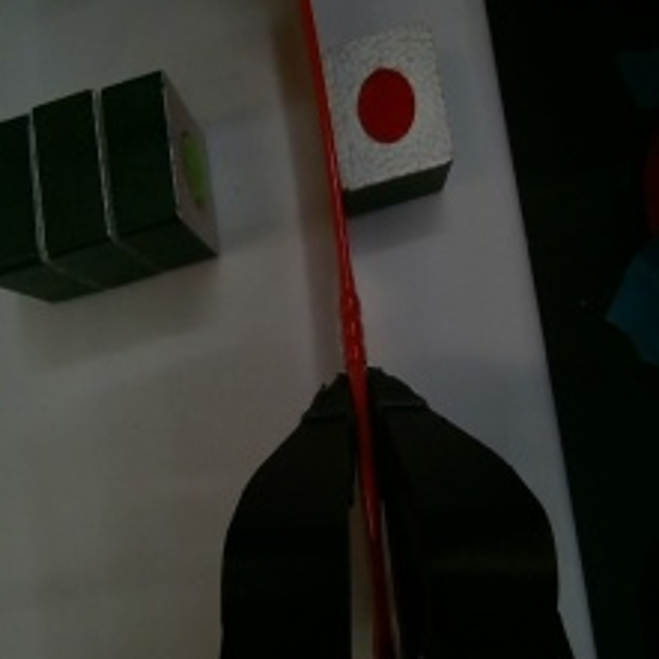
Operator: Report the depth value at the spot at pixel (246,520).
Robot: That's 3.0 in.
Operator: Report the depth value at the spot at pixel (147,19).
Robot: That's 7.4 in.
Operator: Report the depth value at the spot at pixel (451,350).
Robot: That's 6.6 in.
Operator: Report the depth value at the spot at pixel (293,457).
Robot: That's 3.7 in.
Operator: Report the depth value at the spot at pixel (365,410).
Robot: That's 4.8 in.
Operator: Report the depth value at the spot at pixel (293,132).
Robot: That's 7.0 in.
